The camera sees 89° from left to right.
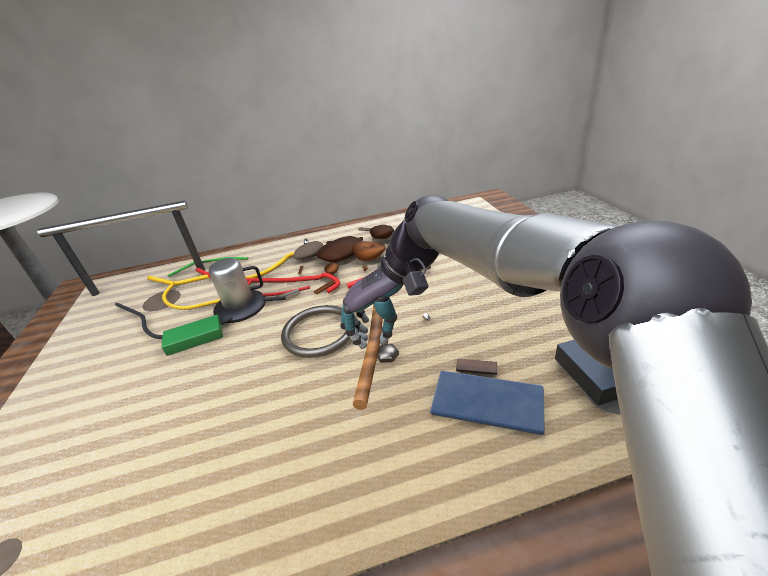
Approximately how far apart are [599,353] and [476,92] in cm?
296.2

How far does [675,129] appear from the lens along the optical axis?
2.458 m

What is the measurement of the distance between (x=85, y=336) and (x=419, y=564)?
113.9 centimetres

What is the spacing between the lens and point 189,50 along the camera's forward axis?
2239 millimetres

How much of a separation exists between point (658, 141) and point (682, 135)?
170 millimetres

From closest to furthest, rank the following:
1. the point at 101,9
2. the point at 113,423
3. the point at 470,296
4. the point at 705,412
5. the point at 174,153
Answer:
the point at 705,412 → the point at 113,423 → the point at 470,296 → the point at 101,9 → the point at 174,153

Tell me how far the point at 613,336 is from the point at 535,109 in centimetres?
323.2

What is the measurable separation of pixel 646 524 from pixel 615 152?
133.53 inches

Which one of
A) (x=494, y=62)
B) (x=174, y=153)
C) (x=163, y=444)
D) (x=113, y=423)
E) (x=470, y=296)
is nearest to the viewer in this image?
(x=163, y=444)

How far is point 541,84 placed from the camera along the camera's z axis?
9.426 feet

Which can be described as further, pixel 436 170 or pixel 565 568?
pixel 436 170

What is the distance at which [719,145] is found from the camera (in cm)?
223.0

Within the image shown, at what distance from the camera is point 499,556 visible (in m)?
0.597

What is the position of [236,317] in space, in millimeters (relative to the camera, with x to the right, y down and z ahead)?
(-429, 86, 1140)

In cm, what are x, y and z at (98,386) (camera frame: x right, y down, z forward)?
(-71.8, 24.8, 98.6)

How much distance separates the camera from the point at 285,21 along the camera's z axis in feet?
7.493

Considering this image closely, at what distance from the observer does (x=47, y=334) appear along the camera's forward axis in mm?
1222

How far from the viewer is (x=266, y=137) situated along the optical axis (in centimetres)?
258.2

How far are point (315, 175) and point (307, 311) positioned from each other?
1910mm

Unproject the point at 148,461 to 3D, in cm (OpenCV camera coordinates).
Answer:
(-47.5, 35.0, 79.0)

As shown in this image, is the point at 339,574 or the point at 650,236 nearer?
the point at 650,236

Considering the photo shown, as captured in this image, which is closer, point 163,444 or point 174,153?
point 163,444

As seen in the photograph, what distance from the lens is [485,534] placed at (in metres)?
0.624
